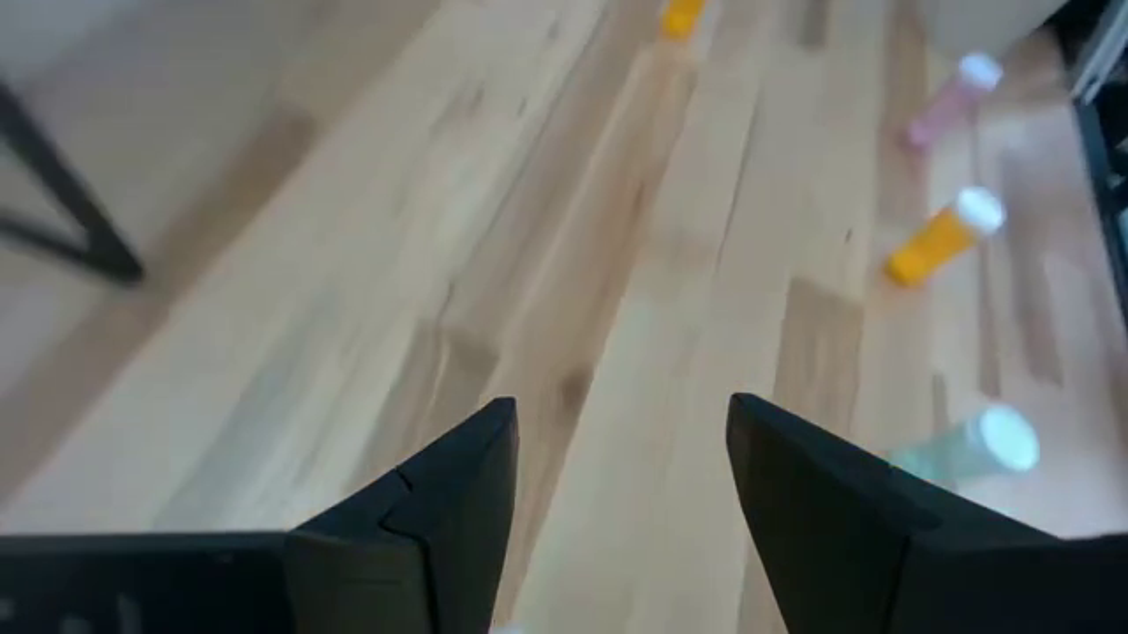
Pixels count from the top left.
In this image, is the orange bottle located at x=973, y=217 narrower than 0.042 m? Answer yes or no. Yes
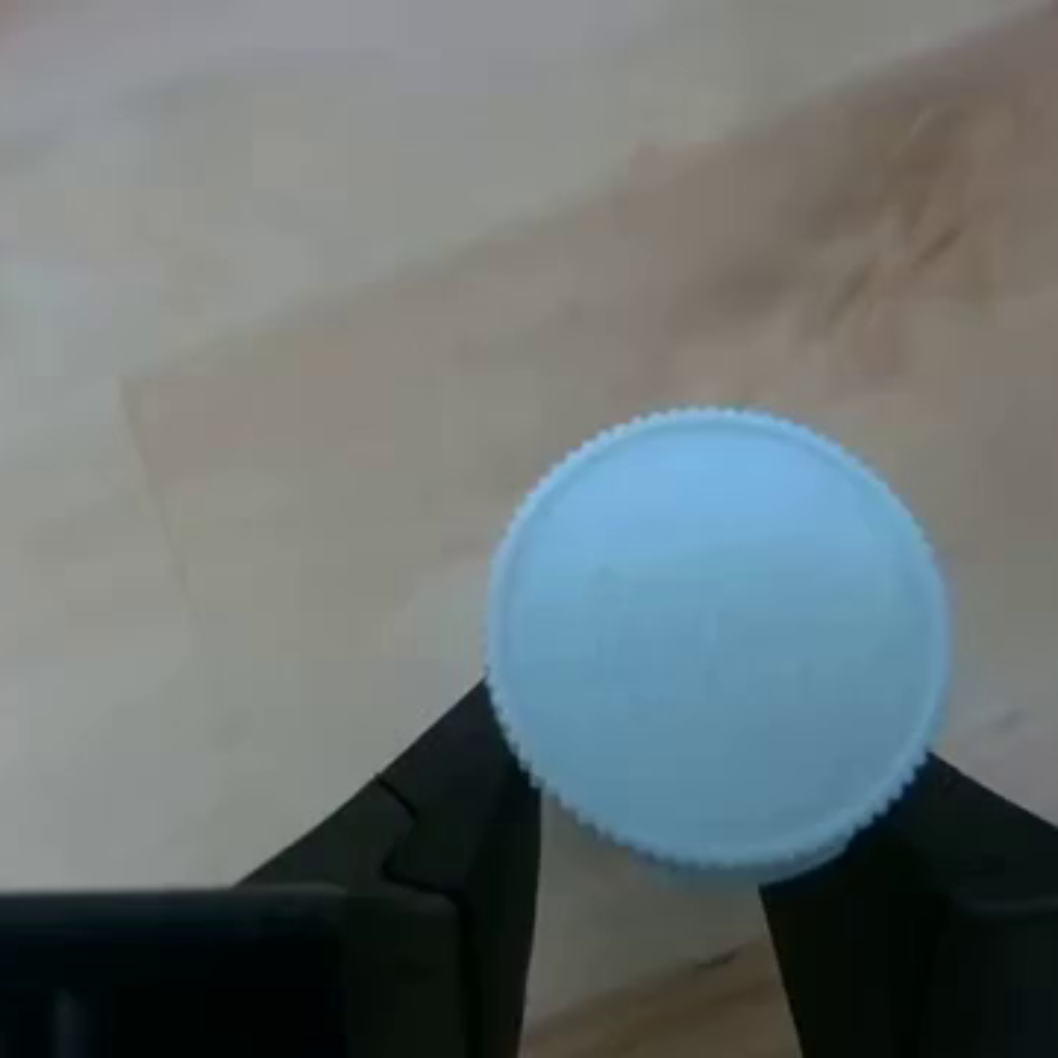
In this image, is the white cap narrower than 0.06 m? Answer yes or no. Yes
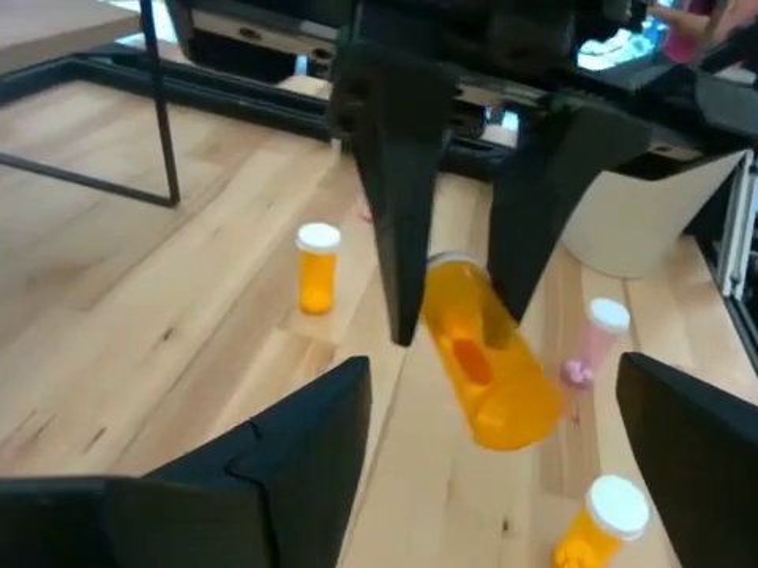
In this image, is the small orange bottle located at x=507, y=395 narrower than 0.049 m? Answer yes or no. Yes
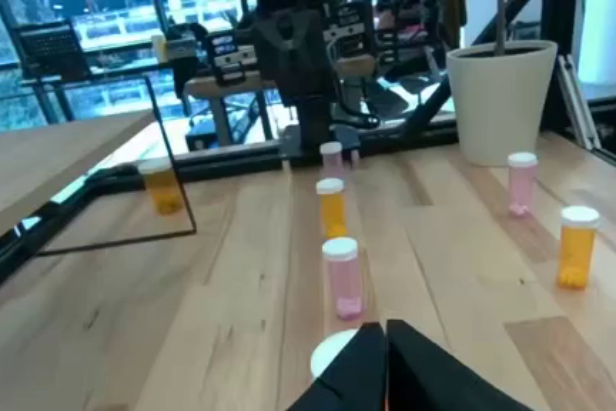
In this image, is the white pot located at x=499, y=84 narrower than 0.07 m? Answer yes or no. No
